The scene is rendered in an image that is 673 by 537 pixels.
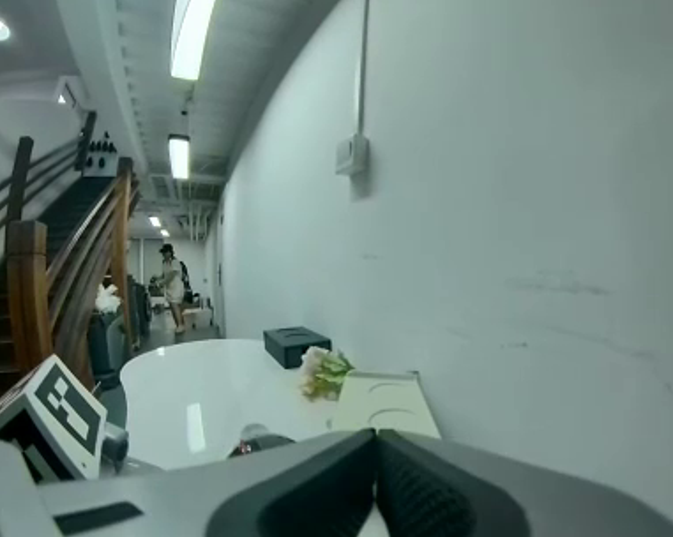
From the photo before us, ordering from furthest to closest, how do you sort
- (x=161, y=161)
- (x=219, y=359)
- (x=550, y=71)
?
(x=161, y=161) > (x=219, y=359) > (x=550, y=71)

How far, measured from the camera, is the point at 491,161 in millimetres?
363

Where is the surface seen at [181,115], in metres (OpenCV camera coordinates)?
(-1.644, -1.590, 2.495)

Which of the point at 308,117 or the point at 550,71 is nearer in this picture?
the point at 550,71

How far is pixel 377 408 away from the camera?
14.72 inches

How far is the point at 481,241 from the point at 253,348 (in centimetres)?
87.3

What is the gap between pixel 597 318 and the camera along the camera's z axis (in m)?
0.223

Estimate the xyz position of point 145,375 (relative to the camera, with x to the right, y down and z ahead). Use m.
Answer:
(-0.580, 0.300, 0.694)

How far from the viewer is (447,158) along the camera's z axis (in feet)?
1.450

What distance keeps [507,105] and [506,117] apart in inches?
0.87

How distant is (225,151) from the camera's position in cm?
341.8

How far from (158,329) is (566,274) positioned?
6.070m

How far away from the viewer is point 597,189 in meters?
0.227

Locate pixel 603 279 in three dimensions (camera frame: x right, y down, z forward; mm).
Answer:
(311, 6, 221)

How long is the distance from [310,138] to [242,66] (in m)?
1.513

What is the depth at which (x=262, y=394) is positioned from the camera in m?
0.599

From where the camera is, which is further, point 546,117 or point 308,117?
point 308,117

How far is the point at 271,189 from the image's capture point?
58.24 inches

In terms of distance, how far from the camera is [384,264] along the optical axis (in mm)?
599

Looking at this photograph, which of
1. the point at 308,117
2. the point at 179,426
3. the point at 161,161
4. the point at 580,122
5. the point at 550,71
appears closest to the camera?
the point at 580,122

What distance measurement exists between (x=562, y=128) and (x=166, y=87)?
2.875 metres

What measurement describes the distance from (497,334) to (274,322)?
3.901 ft

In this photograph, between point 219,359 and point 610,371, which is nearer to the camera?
point 610,371
